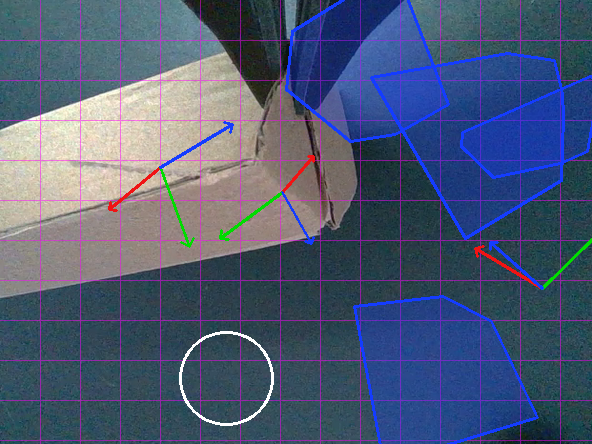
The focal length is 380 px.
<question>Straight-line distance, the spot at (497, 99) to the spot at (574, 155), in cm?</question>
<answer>4.2</answer>
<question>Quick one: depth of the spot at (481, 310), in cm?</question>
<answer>18.4</answer>
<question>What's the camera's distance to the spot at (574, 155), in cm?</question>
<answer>16.5</answer>
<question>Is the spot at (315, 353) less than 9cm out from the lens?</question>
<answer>no</answer>
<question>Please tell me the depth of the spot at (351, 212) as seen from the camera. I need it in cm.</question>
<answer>19.2</answer>
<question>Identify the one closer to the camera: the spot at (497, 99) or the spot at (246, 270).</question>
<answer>spot at (497, 99)</answer>
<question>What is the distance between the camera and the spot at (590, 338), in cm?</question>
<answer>17.5</answer>
